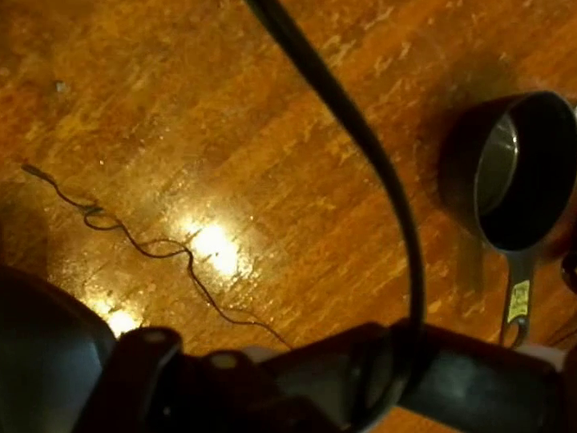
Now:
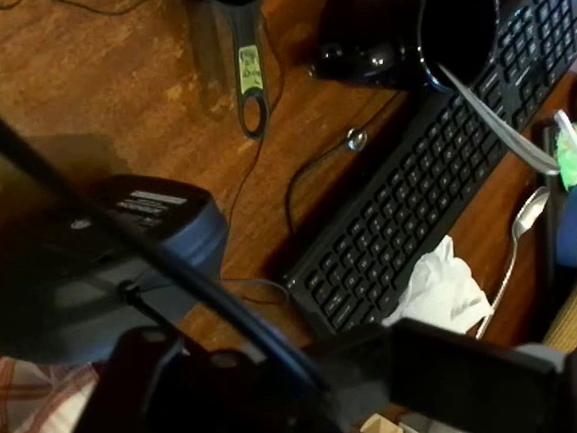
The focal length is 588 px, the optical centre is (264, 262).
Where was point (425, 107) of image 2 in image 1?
out of view
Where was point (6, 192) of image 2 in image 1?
hidden
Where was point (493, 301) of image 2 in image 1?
out of view
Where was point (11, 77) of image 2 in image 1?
[306, 319]
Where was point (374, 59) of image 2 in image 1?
out of view
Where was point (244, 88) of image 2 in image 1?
[511, 317]
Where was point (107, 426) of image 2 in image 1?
on the gripper
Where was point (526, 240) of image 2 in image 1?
out of view
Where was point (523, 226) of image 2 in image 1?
out of view
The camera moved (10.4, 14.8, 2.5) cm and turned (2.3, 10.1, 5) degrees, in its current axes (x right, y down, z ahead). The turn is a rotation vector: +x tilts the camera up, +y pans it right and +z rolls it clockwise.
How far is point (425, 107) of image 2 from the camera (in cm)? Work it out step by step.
In image 1: out of view, so can't triangulate
Depth ≈ 50.3 cm
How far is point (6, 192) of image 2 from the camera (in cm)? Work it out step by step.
In image 1: hidden, so can't triangulate
Depth ≈ 33.1 cm
